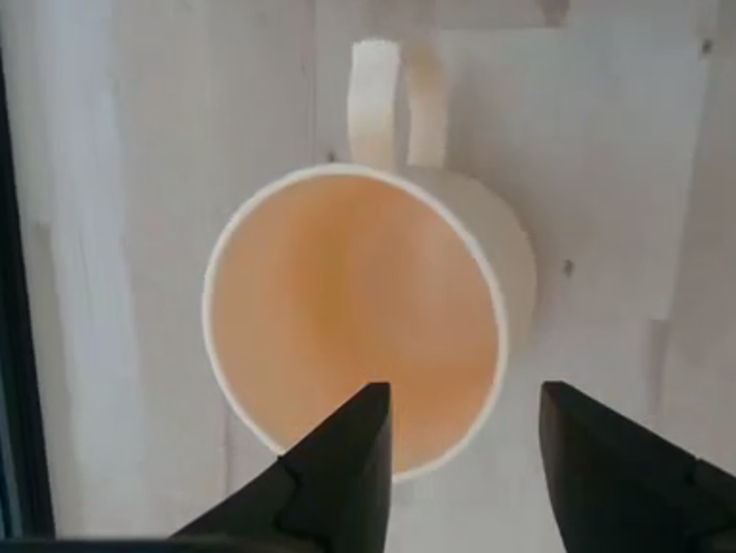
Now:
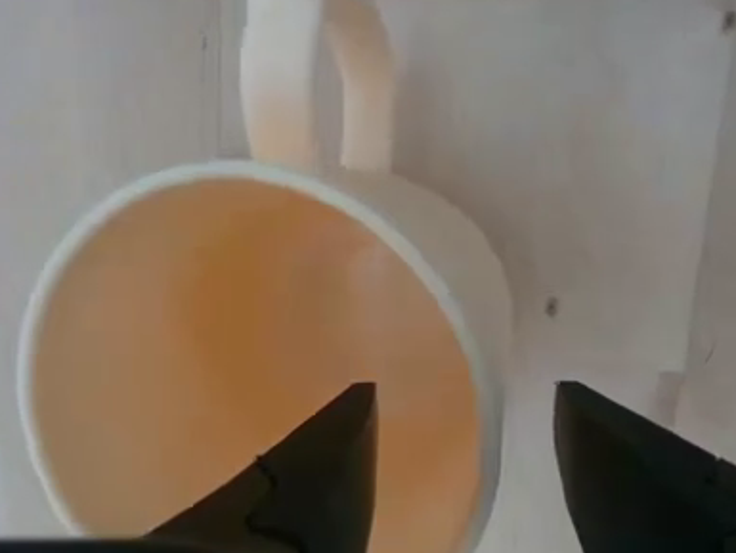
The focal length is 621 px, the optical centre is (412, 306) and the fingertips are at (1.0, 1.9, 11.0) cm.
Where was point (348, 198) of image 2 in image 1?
[418, 187]
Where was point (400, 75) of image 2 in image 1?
[453, 86]
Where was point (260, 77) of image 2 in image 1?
[360, 114]
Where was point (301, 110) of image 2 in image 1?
[388, 132]
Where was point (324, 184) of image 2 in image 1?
[400, 177]
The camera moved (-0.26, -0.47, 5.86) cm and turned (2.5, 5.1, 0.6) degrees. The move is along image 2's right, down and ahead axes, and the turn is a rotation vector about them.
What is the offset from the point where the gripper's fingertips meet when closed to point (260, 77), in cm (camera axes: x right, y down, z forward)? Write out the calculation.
Same point in image 1: (360, 114)
Lens distortion: small
With the camera's turn undone = (360, 114) rotated by (-2.5, -5.1, -0.6) degrees = (303, 142)
Parallax in y = 142 - 77 = 65 px
Pixels from centre = 142 - 306 = -164 px
Depth = (focal length · move down - pixels from centre · move ahead) / parallax = (621 · (-0.47) - (-164) · 5.86) / 65 = (-291.87 - (-961.04)) / 65 = 669.17 / 65 = 10.3 cm
Right of the camera = (x - centre x) · depth / focal length = (260 - 412) · 10.3 / 621 = -2.5 cm
Down from the camera = (y - centre y) · depth / focal length = (77 - 306) · 10.3 / 621 = -3.8 cm
Offset = (right, down, depth) - fingertips = (-2.5, -3.8, 10.3) - (1.0, 1.9, 11.0) = (-3.5, -5.7, -0.7) cm
Would closing now pinch that exact spot? no
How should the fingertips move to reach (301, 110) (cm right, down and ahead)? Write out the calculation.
Same point in image 1: (388, 132)
Lens distortion: small
With the camera's turn undone = (388, 132) rotated by (-2.5, -5.1, -0.6) degrees = (331, 160)
Parallax in y = 160 - 110 = 50 px
Pixels from centre = 160 - 306 = -146 px
Depth = (focal length · move down - pixels from centre · move ahead) / parallax = (621 · (-0.47) - (-146) · 5.86) / 50 = (-291.87 - (-855.56)) / 50 = 563.69 / 50 = 11.3 cm
Right of the camera = (x - centre x) · depth / focal length = (301 - 412) · 11.3 / 621 = -2.0 cm
Down from the camera = (y - centre y) · depth / focal length = (110 - 306) · 11.3 / 621 = -3.6 cm
Offset = (right, down, depth) - fingertips = (-2.0, -3.6, 11.3) - (1.0, 1.9, 11.0) = (-3.0, -5.5, 0.3) cm
Would closing now pinch that exact spot? no
